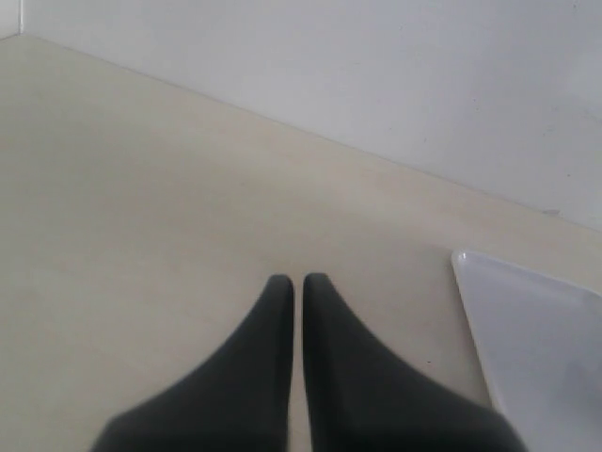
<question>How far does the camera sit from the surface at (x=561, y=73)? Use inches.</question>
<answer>23.3</answer>
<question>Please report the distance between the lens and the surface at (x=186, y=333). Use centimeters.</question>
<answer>33.4</answer>
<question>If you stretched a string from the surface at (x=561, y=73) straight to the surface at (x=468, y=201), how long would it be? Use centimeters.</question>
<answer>19.6</answer>
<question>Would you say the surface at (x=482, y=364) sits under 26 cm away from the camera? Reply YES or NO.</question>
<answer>NO</answer>
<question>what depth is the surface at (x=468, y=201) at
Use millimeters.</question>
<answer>661</answer>
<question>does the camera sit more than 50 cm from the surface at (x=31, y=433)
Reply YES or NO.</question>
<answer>NO</answer>
